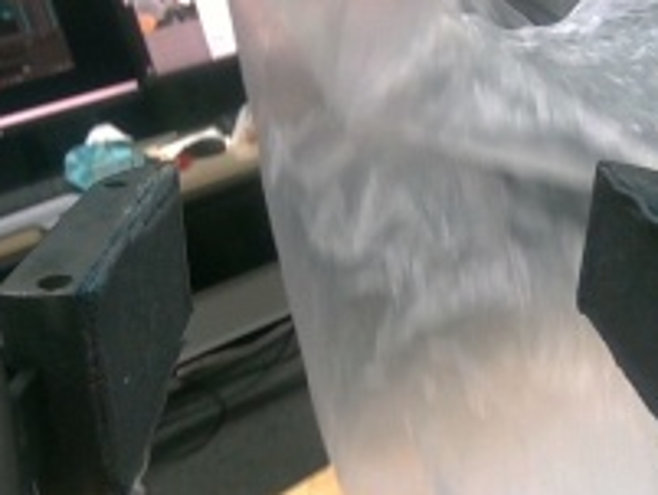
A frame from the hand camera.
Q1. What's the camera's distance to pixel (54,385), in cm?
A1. 7.9 cm or so.

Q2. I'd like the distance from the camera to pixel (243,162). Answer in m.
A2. Estimated at 1.221 m.

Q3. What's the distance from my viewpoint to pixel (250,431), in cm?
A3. 176.4 cm or so.

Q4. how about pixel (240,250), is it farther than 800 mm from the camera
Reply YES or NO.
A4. YES

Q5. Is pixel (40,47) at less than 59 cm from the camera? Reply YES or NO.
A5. NO

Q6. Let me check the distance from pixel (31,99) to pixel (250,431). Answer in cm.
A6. 90.9 cm

